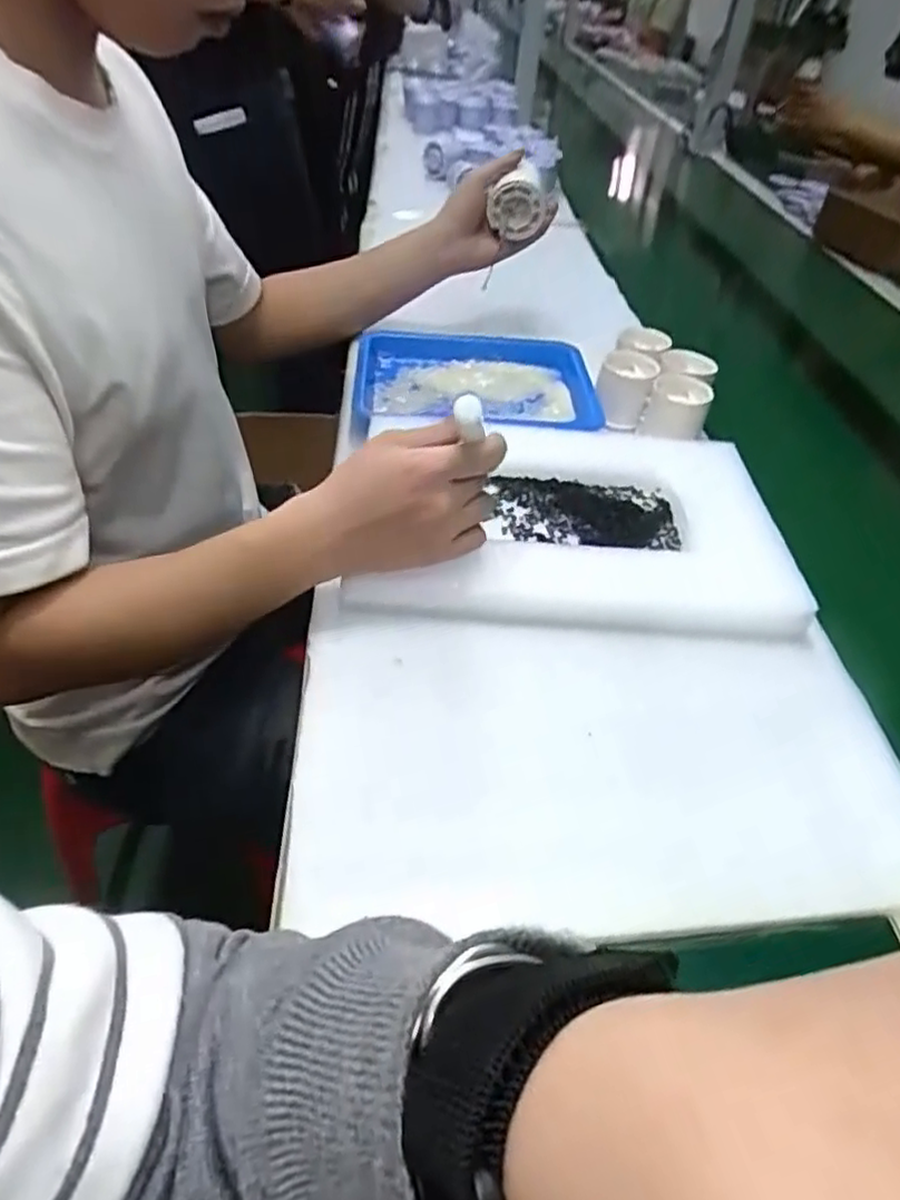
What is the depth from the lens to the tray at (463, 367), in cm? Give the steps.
Edge pixels: (352, 390), (592, 381)
Physical size across the view ~ 22.6 cm
Apparent size = sqrt((592 - 352)**2 + (390 - 381)**2) = 240 px
Focal length ~ 730 px
Depth = focal length * physical size / apparent size = 730 * 22.6 / 240 = 68.7 cm
